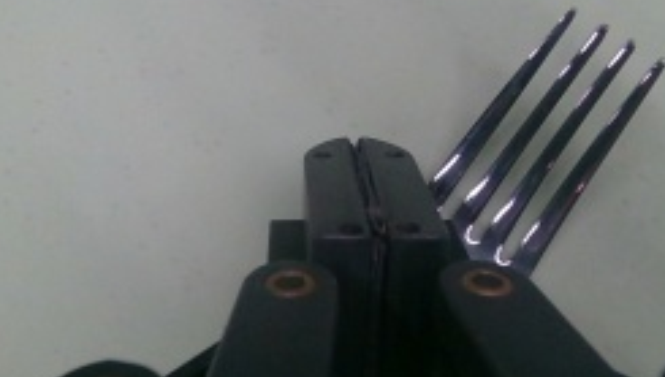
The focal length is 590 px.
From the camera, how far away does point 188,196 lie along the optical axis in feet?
0.383

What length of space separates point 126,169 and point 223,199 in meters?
0.021

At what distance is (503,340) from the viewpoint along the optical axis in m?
0.064

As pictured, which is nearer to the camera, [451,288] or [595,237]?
[451,288]

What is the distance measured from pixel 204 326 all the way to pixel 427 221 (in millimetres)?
53

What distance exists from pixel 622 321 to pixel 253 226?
71 mm

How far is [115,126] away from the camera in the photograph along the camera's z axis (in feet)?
0.392

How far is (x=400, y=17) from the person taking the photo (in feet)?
0.408

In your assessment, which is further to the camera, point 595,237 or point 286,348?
point 595,237

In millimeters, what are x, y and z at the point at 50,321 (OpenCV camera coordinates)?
(-54, 25, 112)

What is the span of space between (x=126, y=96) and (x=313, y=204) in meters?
0.059

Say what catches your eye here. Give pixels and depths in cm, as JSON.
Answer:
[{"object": "fork", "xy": [555, 147], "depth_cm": 11.9}]

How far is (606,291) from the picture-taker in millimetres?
114

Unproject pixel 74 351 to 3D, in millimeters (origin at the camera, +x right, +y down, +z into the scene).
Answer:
(-49, 31, 111)

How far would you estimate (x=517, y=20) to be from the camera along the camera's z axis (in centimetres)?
12.4

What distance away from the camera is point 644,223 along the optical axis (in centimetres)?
11.6

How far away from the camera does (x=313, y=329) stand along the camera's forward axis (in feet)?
0.210
